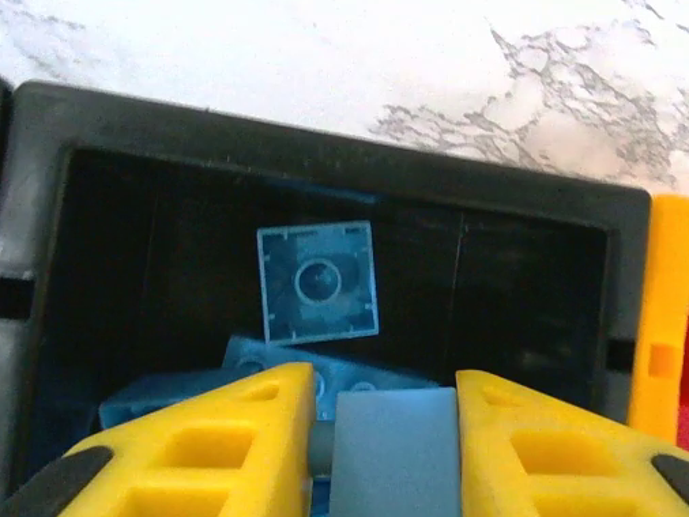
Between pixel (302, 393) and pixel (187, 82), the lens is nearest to pixel (302, 393).
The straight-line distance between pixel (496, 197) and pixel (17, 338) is 8.5 centimetres.
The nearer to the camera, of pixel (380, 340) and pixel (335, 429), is pixel (335, 429).
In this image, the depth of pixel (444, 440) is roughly 8.3 centimetres.
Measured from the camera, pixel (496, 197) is 10.1 centimetres away.
